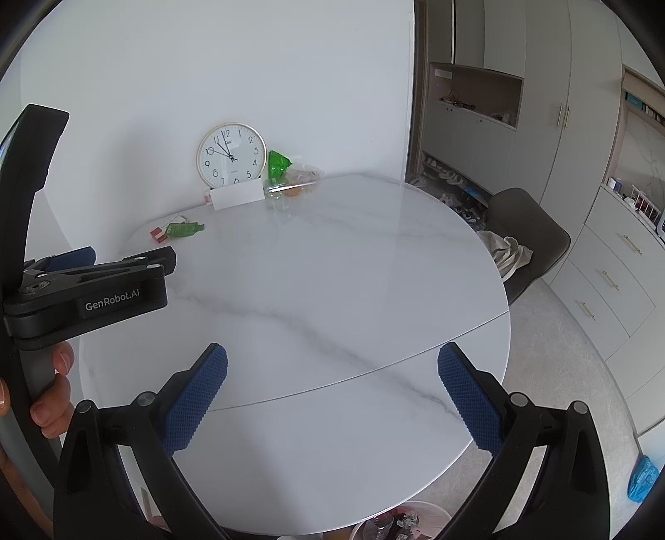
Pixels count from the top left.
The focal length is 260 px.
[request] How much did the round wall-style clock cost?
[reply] Can't tell from the photo
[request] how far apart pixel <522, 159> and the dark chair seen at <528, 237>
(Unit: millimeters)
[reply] 1199 mm
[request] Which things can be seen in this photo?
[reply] Table, clock, green packaging, chair, cloth, cabinets, blue bag, gripper, hand
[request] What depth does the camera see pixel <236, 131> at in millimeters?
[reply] 728 mm
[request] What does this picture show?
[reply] A wide-angle view from a gripper shows a white marble-patterned table with a clock and a few small items near the wall, beside a chair and pale cabinets.
